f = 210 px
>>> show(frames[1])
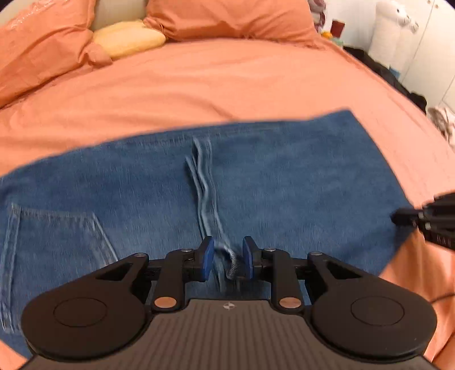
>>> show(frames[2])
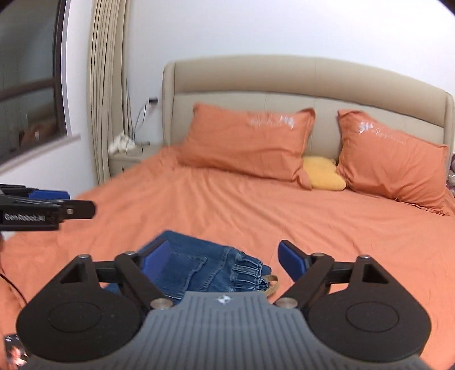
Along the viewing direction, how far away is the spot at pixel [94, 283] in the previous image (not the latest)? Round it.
6 centimetres
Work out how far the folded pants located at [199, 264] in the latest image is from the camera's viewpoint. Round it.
43 centimetres
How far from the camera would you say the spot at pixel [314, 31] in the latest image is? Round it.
90 centimetres
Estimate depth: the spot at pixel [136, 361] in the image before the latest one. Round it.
4 centimetres
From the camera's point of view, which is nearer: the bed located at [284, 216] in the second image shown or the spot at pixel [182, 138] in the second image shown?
The bed located at [284, 216] in the second image shown
